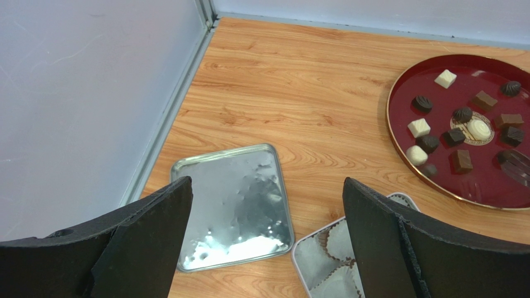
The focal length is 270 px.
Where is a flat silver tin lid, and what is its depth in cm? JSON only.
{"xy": [233, 205], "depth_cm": 43.7}
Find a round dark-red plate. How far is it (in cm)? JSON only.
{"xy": [491, 180], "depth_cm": 42.3}
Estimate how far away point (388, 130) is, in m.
0.477
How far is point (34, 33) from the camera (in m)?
0.307
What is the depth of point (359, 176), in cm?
44.5
